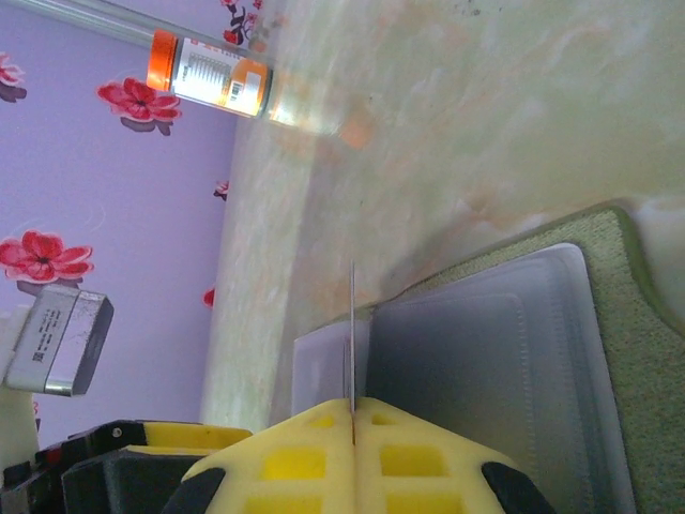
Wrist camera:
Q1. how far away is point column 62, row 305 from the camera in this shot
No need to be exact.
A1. About 7 inches

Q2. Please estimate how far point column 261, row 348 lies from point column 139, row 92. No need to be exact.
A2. About 22 inches

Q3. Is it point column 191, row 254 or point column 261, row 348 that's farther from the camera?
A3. Point column 191, row 254

